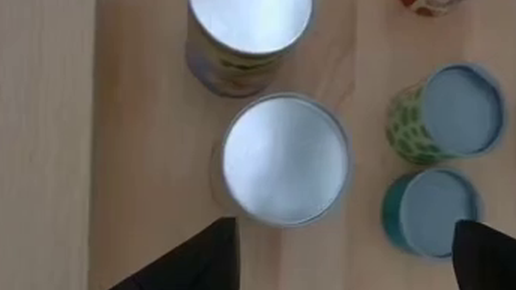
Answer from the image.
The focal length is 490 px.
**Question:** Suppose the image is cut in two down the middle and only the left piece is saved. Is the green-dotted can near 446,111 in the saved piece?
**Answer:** No.

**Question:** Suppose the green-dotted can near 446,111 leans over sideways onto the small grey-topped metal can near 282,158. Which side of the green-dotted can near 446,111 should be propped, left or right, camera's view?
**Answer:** Left.

